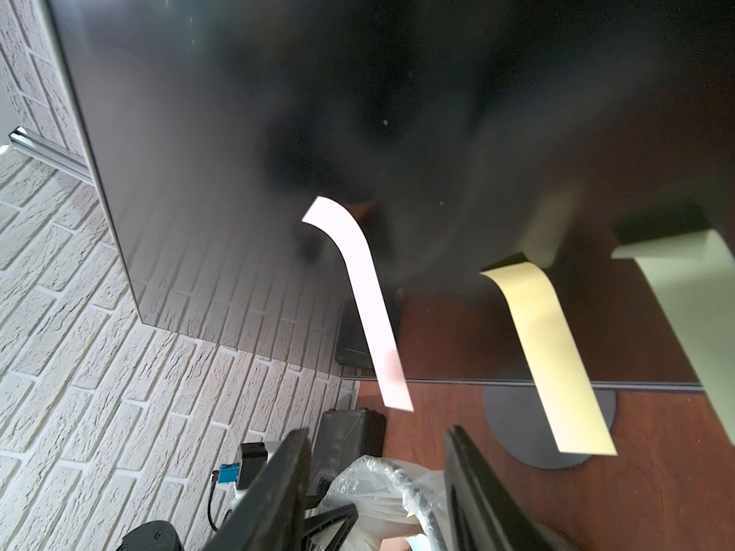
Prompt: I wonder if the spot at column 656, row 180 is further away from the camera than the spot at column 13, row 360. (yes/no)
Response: no

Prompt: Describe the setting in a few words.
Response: wooden desk beside a white brick wall

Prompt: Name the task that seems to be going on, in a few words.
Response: removing sticky notes from a screen

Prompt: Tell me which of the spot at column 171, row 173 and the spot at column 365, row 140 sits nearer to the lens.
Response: the spot at column 365, row 140

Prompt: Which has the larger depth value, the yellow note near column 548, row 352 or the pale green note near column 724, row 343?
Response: the yellow note

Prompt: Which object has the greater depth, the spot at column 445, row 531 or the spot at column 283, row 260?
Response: the spot at column 445, row 531

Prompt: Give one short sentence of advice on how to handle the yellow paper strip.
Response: Pinch its loose lower end and peel it away gently so it doesn't tear.

